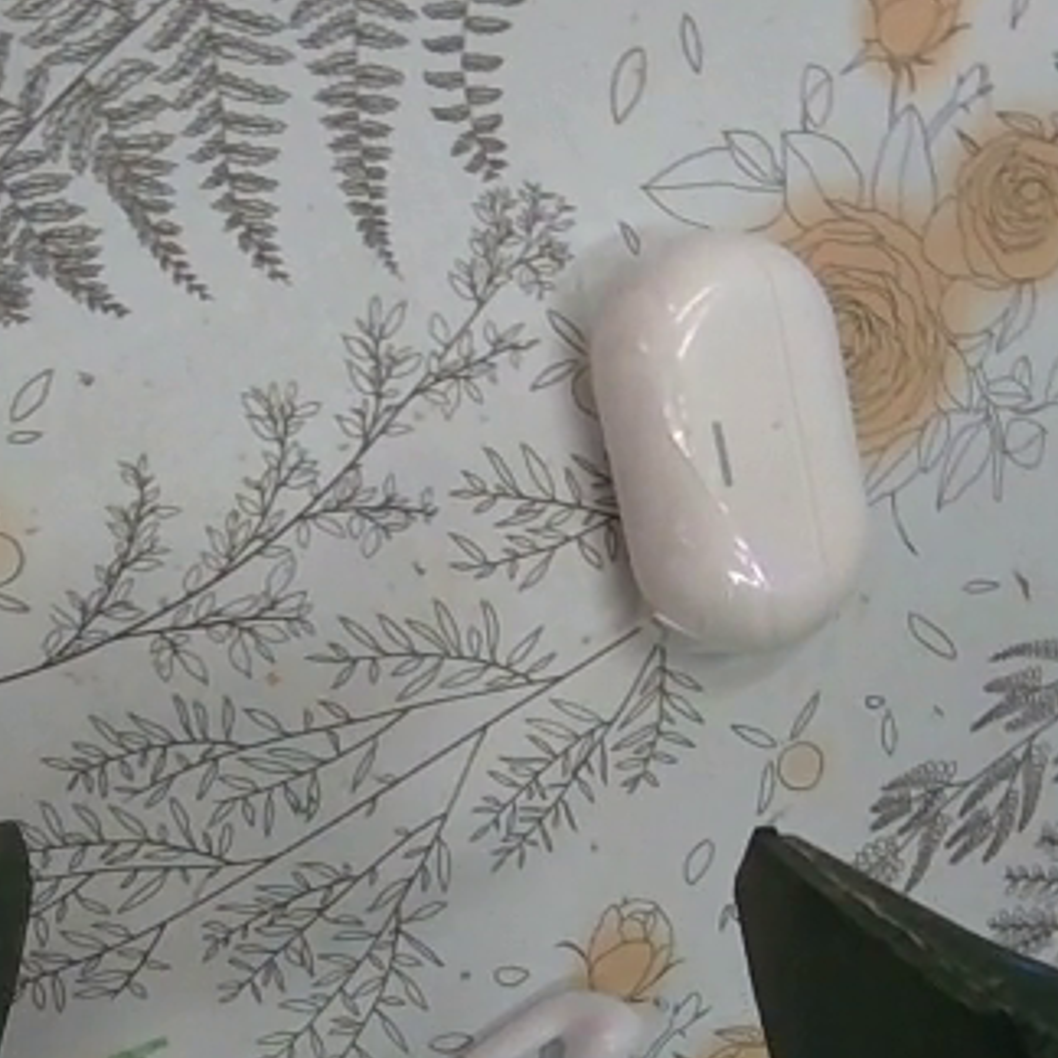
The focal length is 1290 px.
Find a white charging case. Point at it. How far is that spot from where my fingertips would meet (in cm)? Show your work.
Where the fingertips would meet: at (383, 862), depth ≈ 14.9 cm
White charging case: at (716, 354), depth ≈ 19.5 cm
Forward = object depth − fingertip depth = 19.5 − 14.9 = 4.6 cm
Right of the fingertips ≈ 5.0 cm
Down from the fingertips ≈ -7.2 cm
Straight-line distance = √(forward² + right² + down²) = √(4.6² + 5.0² + (-7.2)²) = 9.9 cm
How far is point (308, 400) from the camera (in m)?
0.20
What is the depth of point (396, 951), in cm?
21.8
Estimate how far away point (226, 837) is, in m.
0.21
